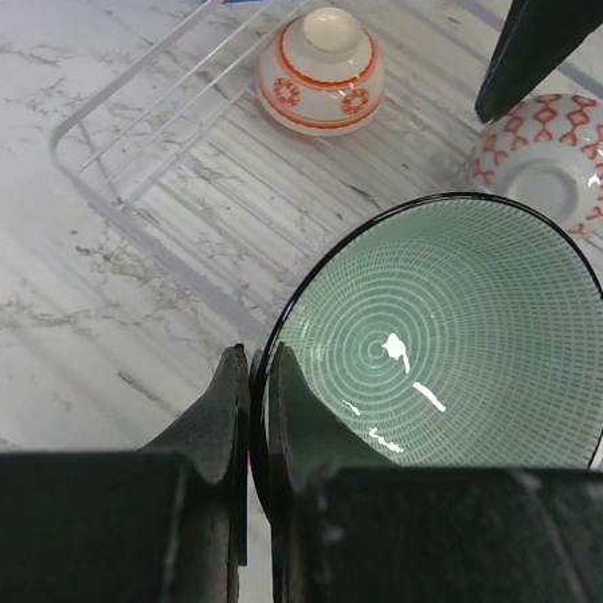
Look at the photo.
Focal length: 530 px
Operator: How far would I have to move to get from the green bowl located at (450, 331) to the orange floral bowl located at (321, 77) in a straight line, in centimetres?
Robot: approximately 29.9 cm
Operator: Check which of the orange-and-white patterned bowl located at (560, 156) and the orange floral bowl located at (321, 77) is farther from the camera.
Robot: the orange floral bowl
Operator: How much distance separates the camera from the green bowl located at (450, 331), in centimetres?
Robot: approximately 17.5 cm
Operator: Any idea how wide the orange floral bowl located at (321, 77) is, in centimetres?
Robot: approximately 10.4 cm
